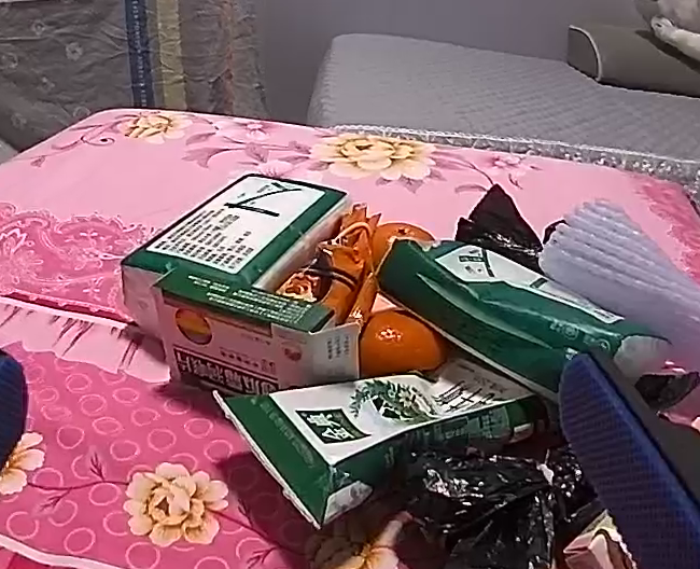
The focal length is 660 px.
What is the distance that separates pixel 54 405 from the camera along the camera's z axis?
1.073 ft

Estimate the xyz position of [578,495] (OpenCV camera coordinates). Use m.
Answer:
(0.097, 0.093, 0.262)

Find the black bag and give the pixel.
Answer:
(476, 531)

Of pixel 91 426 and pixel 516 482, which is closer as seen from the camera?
pixel 516 482

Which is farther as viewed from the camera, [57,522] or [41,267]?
[41,267]

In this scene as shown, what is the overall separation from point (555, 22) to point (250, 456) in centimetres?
205.9

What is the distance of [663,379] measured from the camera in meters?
0.324

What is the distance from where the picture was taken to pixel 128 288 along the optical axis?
39.2 cm

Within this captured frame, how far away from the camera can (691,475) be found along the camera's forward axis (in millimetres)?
79

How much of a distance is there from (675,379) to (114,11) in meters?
1.515

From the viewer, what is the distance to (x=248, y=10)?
5.205 ft

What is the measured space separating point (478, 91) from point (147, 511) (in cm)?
140.4

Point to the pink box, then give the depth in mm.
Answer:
[605,558], 234 mm

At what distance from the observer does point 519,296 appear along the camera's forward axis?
0.342 meters

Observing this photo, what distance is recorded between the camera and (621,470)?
0.094 meters

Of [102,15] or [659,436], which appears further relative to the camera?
[102,15]

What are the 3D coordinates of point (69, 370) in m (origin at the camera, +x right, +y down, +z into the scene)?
(-0.159, 0.054, 0.356)

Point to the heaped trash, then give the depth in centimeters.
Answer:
(385,327), 36.4 centimeters

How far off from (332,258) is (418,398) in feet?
0.312

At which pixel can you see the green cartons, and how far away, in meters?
(239, 235), 0.407 meters

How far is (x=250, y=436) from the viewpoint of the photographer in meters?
0.286
